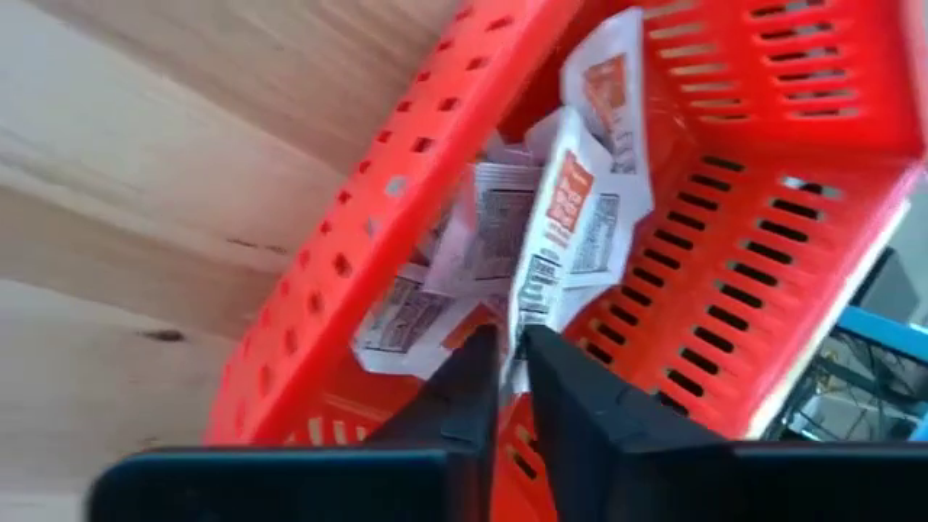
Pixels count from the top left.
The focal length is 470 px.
- the red basket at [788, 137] lateral side vs the fingertips: right
- fingers to the white packet at [474, 258] forward along the gripper's axis: 0.9 cm
- the red basket z-depth: 12.6 cm
- the white packet at [474, 258] left-right offset relative to the gripper: left by 0.9 cm
- hand-cam up/down offset from the gripper axis to the white packet at [474, 258]: up by 1.7 cm
